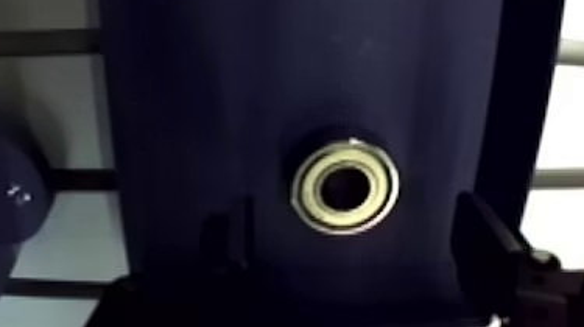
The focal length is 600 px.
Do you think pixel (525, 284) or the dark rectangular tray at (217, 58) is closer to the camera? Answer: pixel (525, 284)
